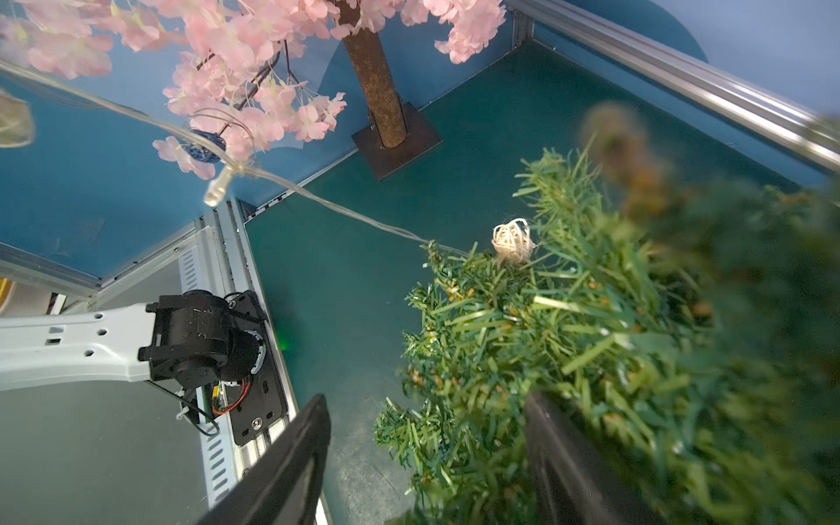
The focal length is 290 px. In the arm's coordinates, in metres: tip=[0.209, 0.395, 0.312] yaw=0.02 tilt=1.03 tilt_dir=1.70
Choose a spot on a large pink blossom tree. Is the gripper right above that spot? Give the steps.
Large pink blossom tree: pixel (237, 92)
Going straight down, the gripper lands at: (468, 436)
Offset right in the image: about -0.221 m
Offset up in the image: about 0.305 m
Image right, in the arm's axes = (cos(yaw), sin(yaw)) = (cos(0.02), sin(0.02)) = (1.000, 0.020)
Image up, in the arm's axes = (-sin(yaw), cos(yaw)) = (-0.020, 1.000)
Move = offset right * image right + offset up * image up = -0.221 * (1.000, 0.020) + 0.305 * (-0.020, 1.000) = (-0.227, 0.301) m
New position = tip + move = (0.209, 0.395) + (-0.227, 0.301) = (-0.018, 0.696) m
Distance to move = sqrt((-0.227)^2 + 0.301^2) = 0.377 m
Lined up (within 0.02 m)? 0.377 >= 0.02, so no
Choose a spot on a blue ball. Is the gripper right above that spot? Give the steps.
Blue ball: pixel (197, 152)
Going straight down, the gripper lands at: (468, 436)
Offset right in the image: about -0.282 m
Offset up in the image: about 0.260 m
Image right, in the arm's axes = (cos(yaw), sin(yaw)) = (cos(0.02), sin(0.02)) = (1.000, 0.020)
Image up, in the arm's axes = (-sin(yaw), cos(yaw)) = (-0.020, 1.000)
Move = offset right * image right + offset up * image up = -0.282 * (1.000, 0.020) + 0.260 * (-0.020, 1.000) = (-0.287, 0.254) m
New position = tip + move = (0.209, 0.395) + (-0.287, 0.254) = (-0.078, 0.649) m
Distance to move = sqrt((-0.287)^2 + 0.254^2) = 0.383 m
Lined up (within 0.02 m)? 0.383 >= 0.02, so no
